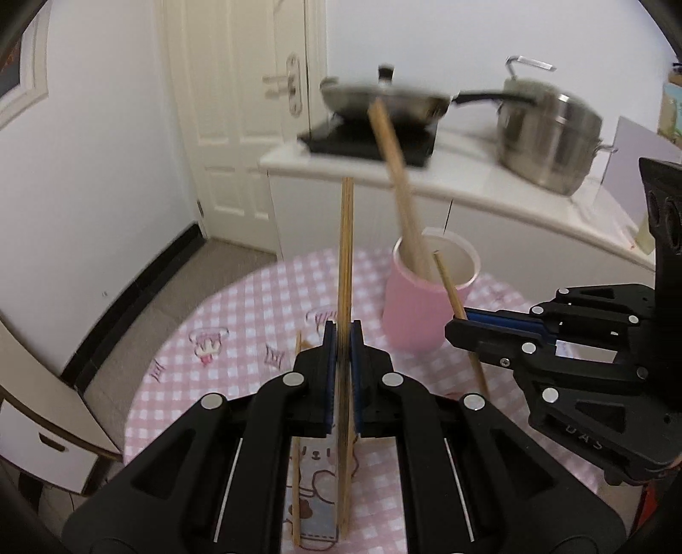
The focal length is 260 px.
**Question:** I want to know how far the white counter located at [469, 192] is from the camera. (Unit: millimetres) Roughly is fine.
**Answer:** ~413 mm.

**Question:** Compute the depth of the pan located at [387, 98] in camera coordinates. (Unit: millimetres) Roughly is fine.
**Answer:** ~442 mm.

**Question:** farther from camera: the wooden chopstick located at [345, 256] than the white door located at [239, 128]?
**Answer:** No.

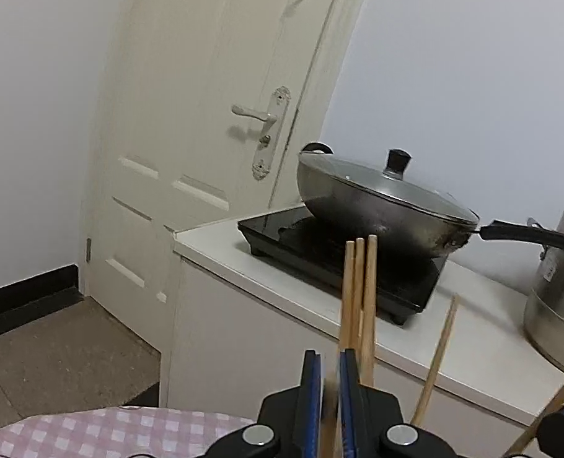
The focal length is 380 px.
**Question:** I want to know how far the spot at [214, 171] is from the camera. (Unit: millimetres) Roughly is fine.
**Answer:** ~1119 mm.

**Question:** Compute the depth of the spot at [286, 73] in camera coordinates. (Unit: millimetres) Roughly is fine.
**Answer:** ~951 mm.

**Question:** farther from camera: the spot at [248, 73] than the spot at [198, 428]?
**Answer:** Yes.

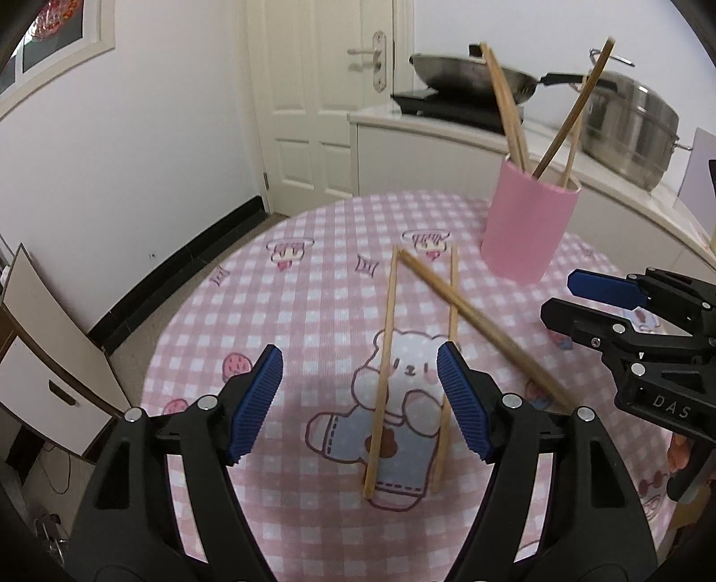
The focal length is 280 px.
**Question:** I want to know how far the wok located at [470, 74] is from the camera. (Unit: millimetres) Roughly is fine.
**Answer:** ~425 mm.

**Question:** Compute the depth of the pink checked tablecloth located at [268, 314] in camera coordinates. (Unit: millimetres) Roughly is fine.
**Answer:** ~230 mm.

**Question:** farther from camera: the white door located at [322, 99] than the white counter located at [447, 130]?
**Answer:** Yes.

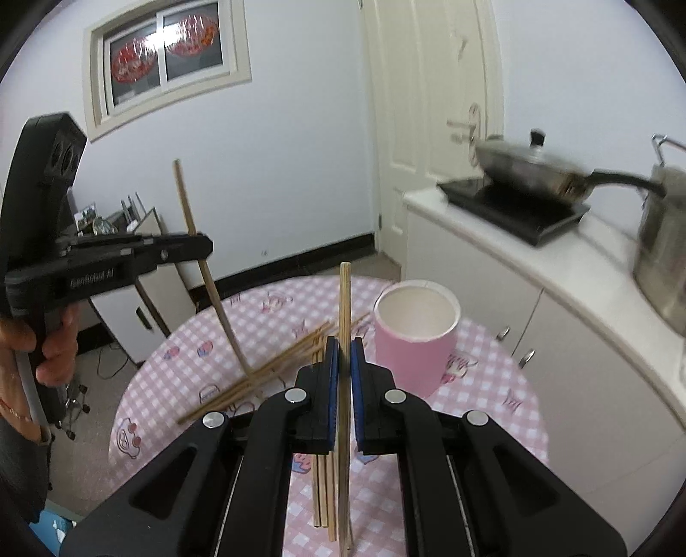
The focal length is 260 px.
**Question:** I want to know how far the low cabinet located at [138, 301] is from the camera. (Unit: millimetres) Roughly is fine.
**Answer:** ~889 mm.

**Question:** Compute the depth of the spot at [459, 395] in camera coordinates. (Unit: millimetres) Roughly is fine.
**Answer:** ~262 mm.

**Question:** farther from camera: the spot at [160, 393] than the spot at [419, 404]?
**Answer:** Yes.

